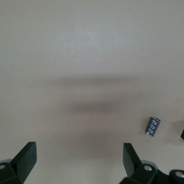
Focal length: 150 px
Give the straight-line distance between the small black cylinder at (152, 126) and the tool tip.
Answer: 0.403 metres
